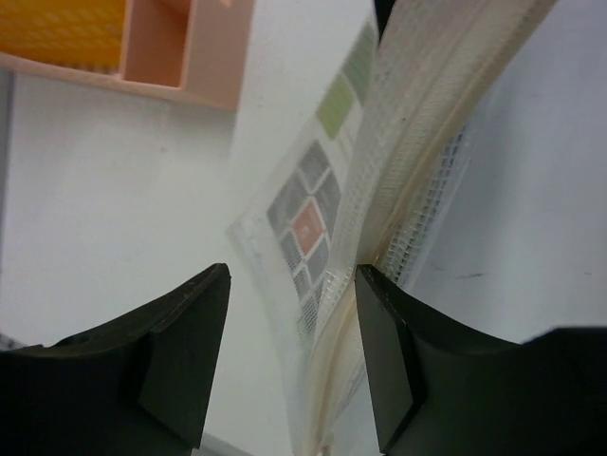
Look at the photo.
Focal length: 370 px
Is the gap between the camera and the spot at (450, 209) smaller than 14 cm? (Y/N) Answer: N
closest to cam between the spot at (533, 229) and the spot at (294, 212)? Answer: The spot at (533, 229)
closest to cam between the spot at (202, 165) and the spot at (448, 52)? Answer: The spot at (448, 52)
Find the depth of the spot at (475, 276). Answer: Approx. 31.6 cm
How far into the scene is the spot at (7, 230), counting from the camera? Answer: Approx. 48.8 cm
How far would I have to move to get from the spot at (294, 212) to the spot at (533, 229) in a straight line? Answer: Approx. 20.5 cm
